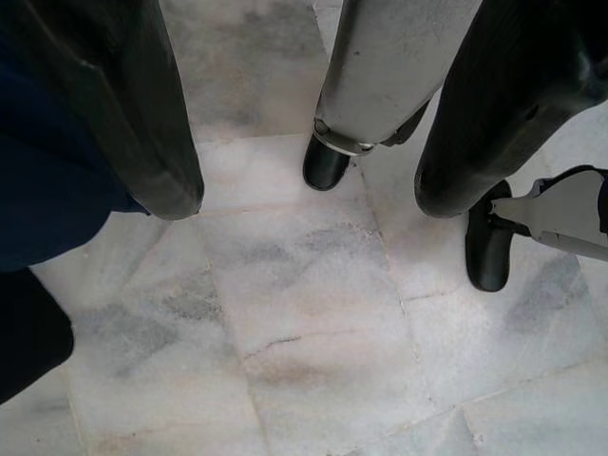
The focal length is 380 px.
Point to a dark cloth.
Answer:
(38, 218)

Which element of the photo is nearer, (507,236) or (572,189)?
(572,189)

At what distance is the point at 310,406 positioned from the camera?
0.60 m

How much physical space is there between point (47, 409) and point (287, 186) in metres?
0.50

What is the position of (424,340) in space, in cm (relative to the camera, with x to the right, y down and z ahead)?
(19.3, 17.2, 61.6)

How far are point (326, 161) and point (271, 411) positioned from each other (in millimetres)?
396

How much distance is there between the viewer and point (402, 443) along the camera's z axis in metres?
0.60

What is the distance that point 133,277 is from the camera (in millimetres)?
599

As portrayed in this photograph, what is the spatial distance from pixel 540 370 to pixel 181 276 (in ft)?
1.95

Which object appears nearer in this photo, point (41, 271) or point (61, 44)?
point (61, 44)

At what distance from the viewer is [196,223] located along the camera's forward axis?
611mm

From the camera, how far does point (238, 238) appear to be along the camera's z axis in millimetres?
613

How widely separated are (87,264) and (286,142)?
36.9 cm

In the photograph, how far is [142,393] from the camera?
0.59m

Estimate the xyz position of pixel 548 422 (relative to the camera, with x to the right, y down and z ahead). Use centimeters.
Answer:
(39.1, 30.3, 61.0)

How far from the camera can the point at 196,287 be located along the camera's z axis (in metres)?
0.60

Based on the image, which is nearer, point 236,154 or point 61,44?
point 61,44

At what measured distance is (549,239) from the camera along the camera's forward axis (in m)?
0.45
